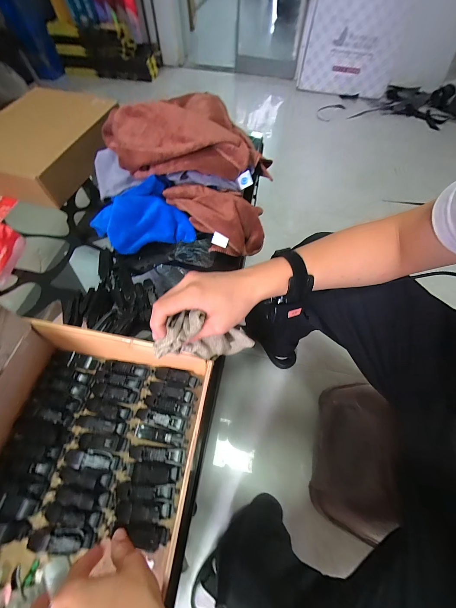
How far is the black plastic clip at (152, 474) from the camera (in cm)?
31.8
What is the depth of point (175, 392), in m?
0.361
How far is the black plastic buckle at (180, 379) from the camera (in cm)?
38.2
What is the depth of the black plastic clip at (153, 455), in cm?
33.1
